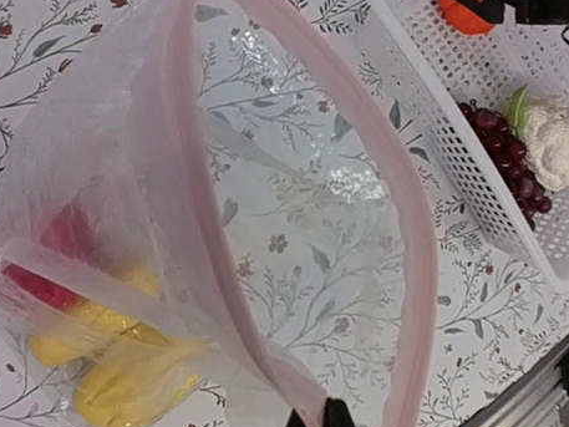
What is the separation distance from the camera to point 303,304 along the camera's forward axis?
356 millimetres

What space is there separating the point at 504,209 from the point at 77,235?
341 millimetres

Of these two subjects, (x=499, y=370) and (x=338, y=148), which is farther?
(x=499, y=370)

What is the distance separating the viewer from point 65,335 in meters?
0.288

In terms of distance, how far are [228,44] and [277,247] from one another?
0.597 feet

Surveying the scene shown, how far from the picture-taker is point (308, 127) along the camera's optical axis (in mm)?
372

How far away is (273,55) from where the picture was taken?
363 millimetres

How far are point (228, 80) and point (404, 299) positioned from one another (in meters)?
0.260

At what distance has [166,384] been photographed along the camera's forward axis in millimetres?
314

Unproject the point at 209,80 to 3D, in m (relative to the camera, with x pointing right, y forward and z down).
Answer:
(-0.065, 0.349, -0.114)

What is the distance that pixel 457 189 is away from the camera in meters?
0.412

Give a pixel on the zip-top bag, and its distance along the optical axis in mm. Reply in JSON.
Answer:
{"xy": [298, 219], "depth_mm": 363}

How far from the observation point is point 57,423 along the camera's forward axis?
295mm

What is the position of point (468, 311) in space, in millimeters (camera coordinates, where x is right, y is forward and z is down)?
(198, 421, 108)

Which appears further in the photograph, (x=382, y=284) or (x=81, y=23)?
(x=382, y=284)

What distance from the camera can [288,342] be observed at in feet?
1.143

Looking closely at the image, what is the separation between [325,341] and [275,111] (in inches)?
8.08

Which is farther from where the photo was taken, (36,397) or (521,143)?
(521,143)
